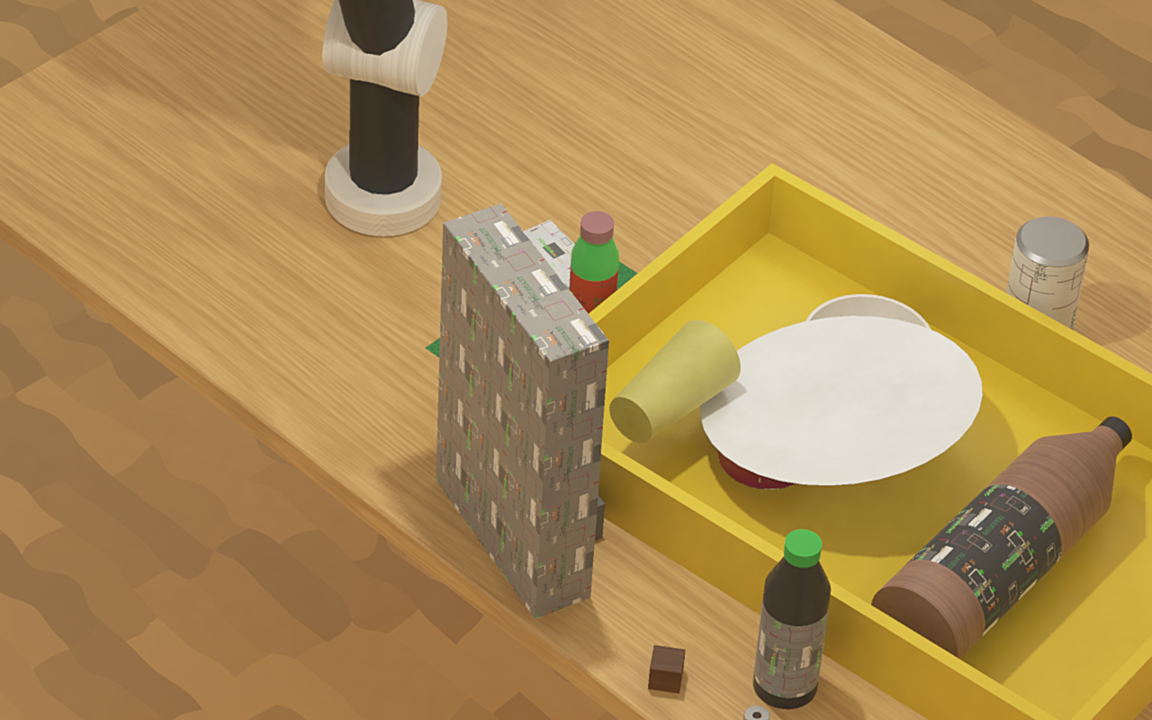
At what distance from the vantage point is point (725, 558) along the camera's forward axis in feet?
10.328

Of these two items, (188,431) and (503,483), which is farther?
(188,431)

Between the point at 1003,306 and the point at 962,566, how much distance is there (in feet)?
1.126

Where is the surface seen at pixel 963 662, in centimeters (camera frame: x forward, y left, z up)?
(303.2, -31.6, -24.7)

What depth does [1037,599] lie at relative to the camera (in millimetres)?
3183

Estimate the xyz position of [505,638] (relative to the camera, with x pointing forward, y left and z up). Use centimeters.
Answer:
(396.3, 7.5, -29.7)

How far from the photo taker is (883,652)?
121.08 inches

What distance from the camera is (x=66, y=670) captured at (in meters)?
3.904

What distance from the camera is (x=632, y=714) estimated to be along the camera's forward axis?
3086mm

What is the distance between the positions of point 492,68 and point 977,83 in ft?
3.805

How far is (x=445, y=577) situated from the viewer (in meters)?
3.200

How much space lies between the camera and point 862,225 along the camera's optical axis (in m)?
3.408

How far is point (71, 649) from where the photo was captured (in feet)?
12.876

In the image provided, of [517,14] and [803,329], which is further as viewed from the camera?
[517,14]

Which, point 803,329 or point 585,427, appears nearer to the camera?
point 585,427

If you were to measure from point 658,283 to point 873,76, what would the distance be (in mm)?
438

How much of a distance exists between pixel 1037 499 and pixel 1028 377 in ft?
0.816
